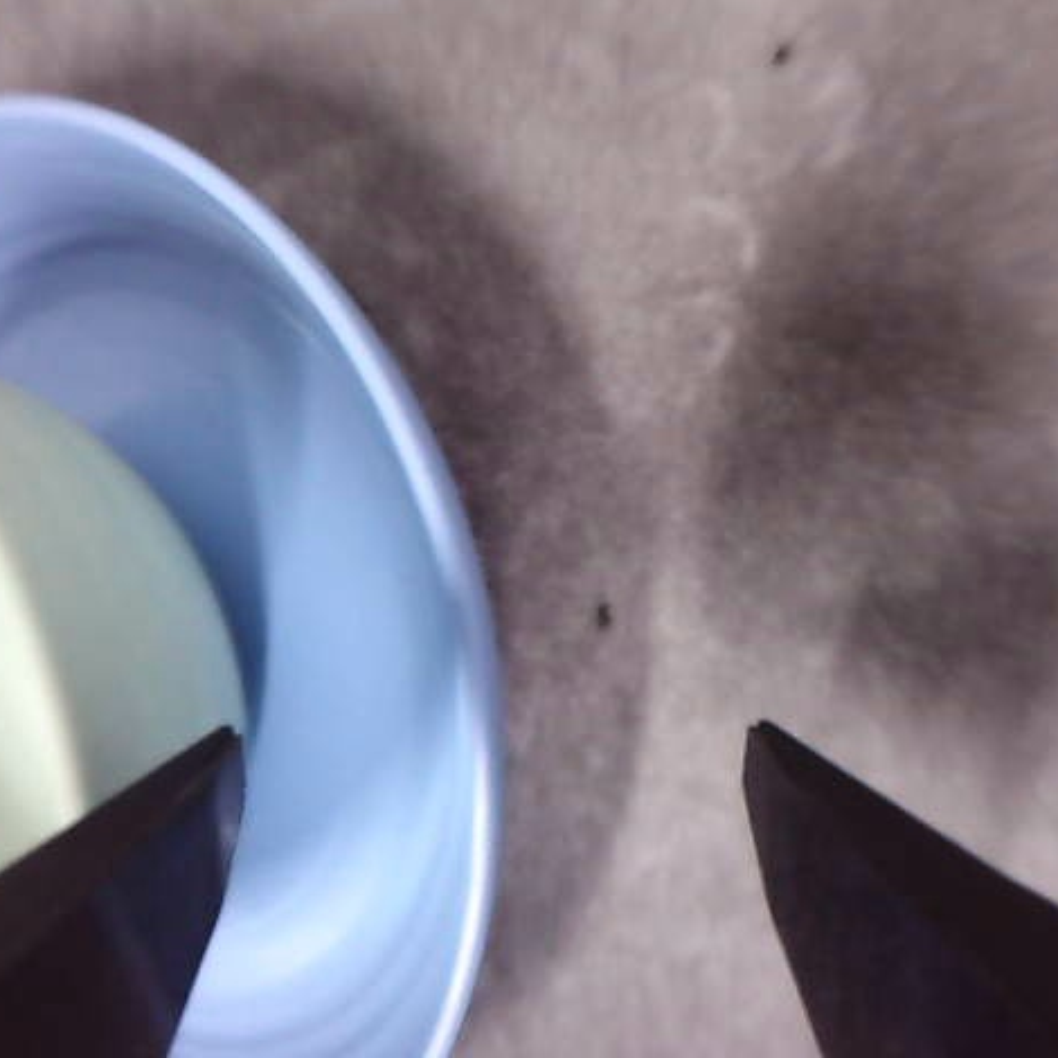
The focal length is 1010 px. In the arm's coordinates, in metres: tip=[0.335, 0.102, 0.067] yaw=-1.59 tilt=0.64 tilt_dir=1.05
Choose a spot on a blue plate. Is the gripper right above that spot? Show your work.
Blue plate: at (39, 241)
Where the gripper would land: (621, 700)
Gap right in the image ≈ -0.115 m
Gap up in the image ≈ 0.075 m
Image right, in the arm's axes = (cos(yaw), sin(yaw)) = (cos(-1.59), sin(-1.59)) = (-0.019, -1.000)
Image up, in the arm's axes = (-sin(yaw), cos(yaw)) = (1.000, -0.019)
Move = gap right · image right + gap up · image up = -0.115 · (-0.019, -1.000) + 0.075 · (1.000, -0.019) = (0.077, 0.114) m
Goal = tip + move = (0.335, 0.102) + (0.077, 0.114) = (0.412, 0.216) m
Distance to move = √(0.077² + 0.114²) = 0.138 m
Lined up (within 0.02 m)? 0.138 ≥ 0.02, so no
